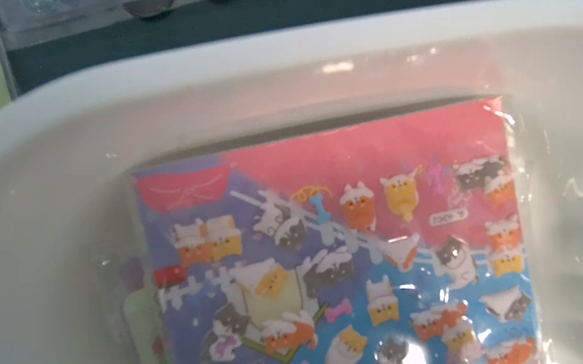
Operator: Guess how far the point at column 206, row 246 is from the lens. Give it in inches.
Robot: 4.3 in.
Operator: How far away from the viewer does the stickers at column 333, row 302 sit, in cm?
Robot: 10.4 cm.
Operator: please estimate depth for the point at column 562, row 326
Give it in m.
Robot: 0.128 m.
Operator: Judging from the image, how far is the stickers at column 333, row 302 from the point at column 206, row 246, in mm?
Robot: 35 mm.
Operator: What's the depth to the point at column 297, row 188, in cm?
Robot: 10.6 cm.
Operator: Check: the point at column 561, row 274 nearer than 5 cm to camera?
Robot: No.
